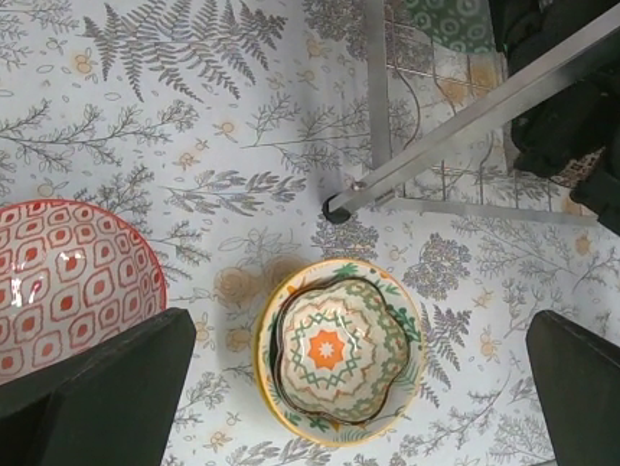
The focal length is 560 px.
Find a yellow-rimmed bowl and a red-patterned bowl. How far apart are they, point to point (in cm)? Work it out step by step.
Yellow-rimmed bowl: pixel (319, 430), depth: about 36.3 cm
Red-patterned bowl: pixel (43, 279), depth: about 35.0 cm
Gap in the image plane: about 19.9 cm
Depth gap = 36.3 - 35.0 = 1.3 cm
Straight-line distance = sqrt(gap in the image plane^2 + depth gap^2) = sqrt(19.9^2 + 1.3^2) = 19.9 cm
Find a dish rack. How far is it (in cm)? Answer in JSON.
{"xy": [460, 130], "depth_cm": 30.2}
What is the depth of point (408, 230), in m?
0.491
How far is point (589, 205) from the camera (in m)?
0.290
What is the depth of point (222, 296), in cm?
40.9
